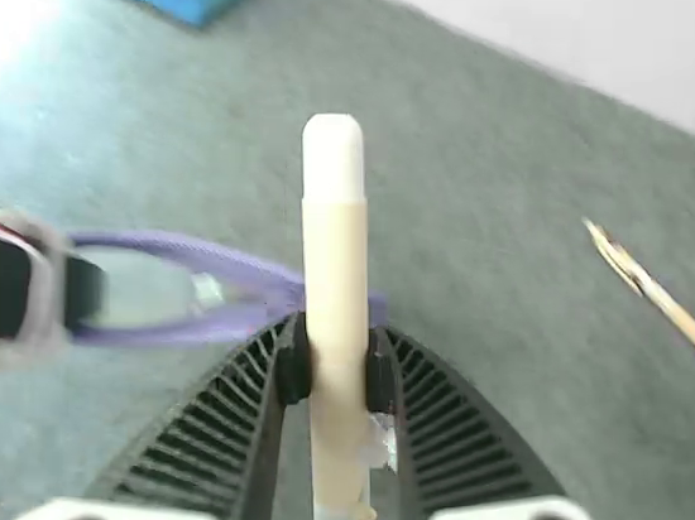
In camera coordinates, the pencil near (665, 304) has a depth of 38.4cm.
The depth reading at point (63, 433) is 38.2cm.
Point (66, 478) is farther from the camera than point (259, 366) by 25.2cm.
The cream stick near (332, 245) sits 12.1cm from the camera.
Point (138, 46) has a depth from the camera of 54.5cm.
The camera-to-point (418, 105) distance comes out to 49.1cm.
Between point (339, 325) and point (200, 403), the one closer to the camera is point (200, 403).
